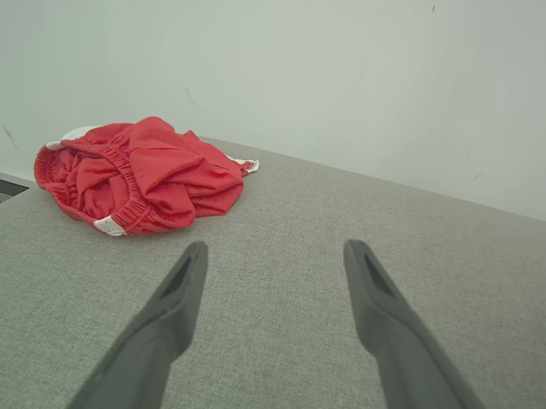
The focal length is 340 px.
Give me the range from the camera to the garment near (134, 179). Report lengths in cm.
It's about 30.4 cm away.
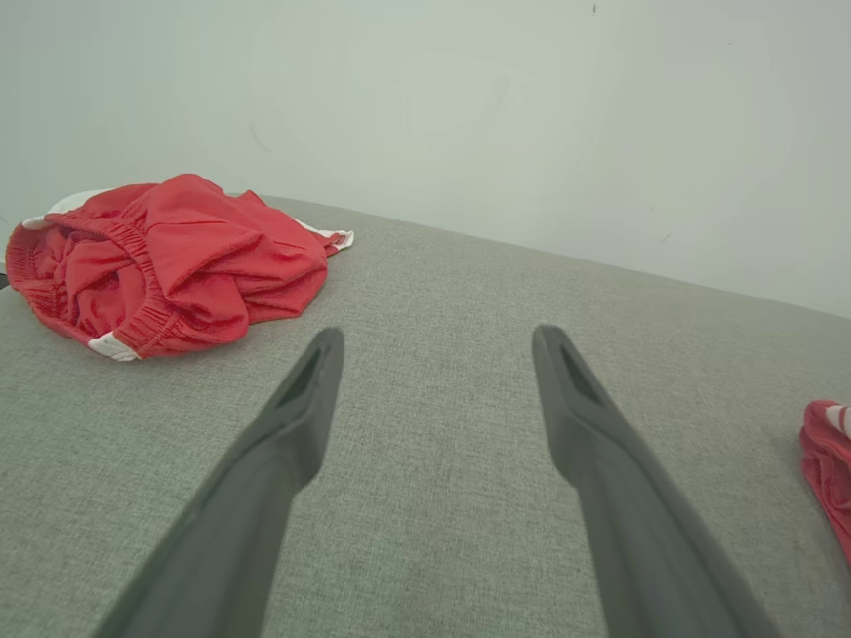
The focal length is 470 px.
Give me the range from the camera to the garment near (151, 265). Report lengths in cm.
It's about 27.7 cm away.
